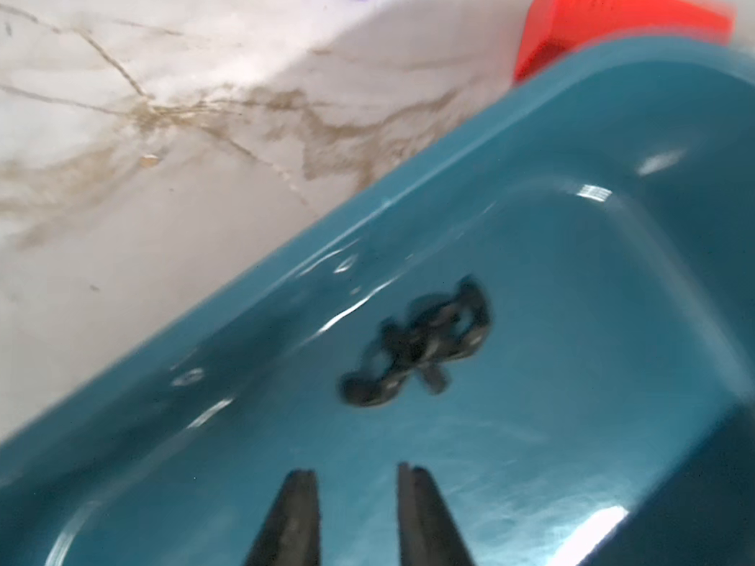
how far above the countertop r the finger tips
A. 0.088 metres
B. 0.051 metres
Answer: B
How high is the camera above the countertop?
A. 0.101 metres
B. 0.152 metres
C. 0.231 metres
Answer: B
